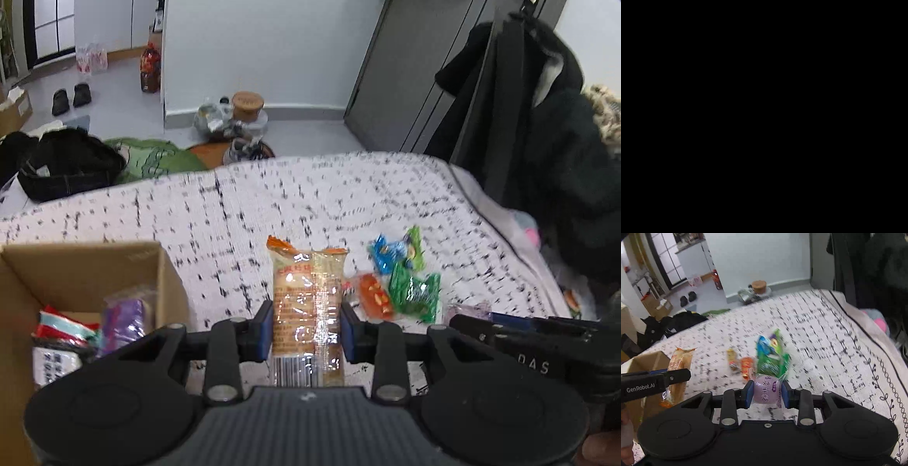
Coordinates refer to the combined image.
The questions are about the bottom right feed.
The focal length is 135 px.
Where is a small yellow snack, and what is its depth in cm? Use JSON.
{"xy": [732, 359], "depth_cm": 26.8}
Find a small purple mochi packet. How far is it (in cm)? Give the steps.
Position in the image: (765, 391)
Edge pixels: (763, 404), (767, 375)
Size in pixels = sqrt((767 - 763)^2 + (404 - 375)^2) = 29 px
Physical size ≈ 2.9 cm
Distance = focal length * physical size / size in pixels = 135 * 2.9 / 29 = 13.5 cm
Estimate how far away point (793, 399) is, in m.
0.094
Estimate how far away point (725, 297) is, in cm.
138.9
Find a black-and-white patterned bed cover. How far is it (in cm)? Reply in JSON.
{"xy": [827, 344], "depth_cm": 26.3}
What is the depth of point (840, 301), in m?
0.333
